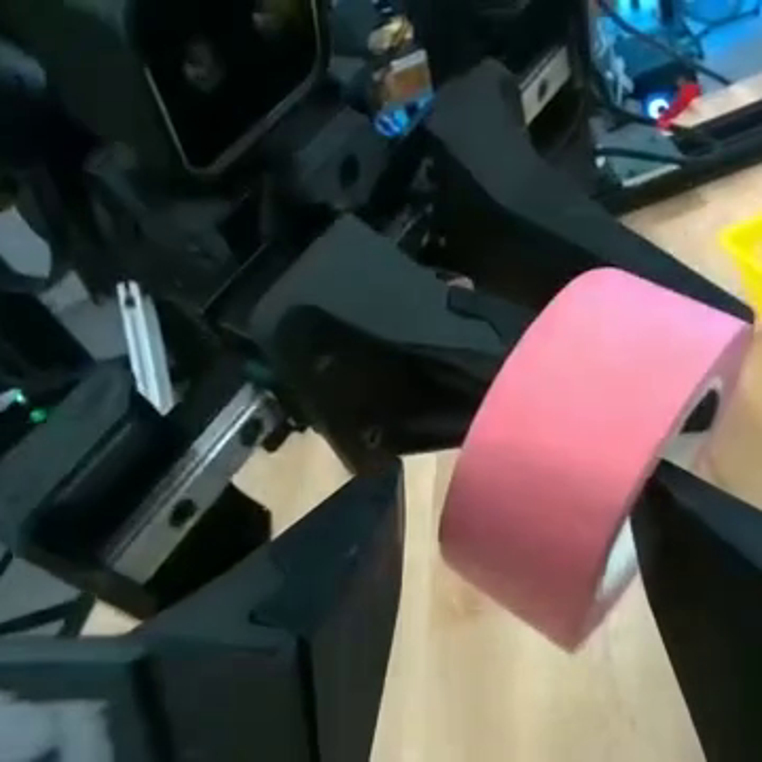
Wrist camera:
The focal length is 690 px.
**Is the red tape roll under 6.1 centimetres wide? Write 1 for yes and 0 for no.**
1

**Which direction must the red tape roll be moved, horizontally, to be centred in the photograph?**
left

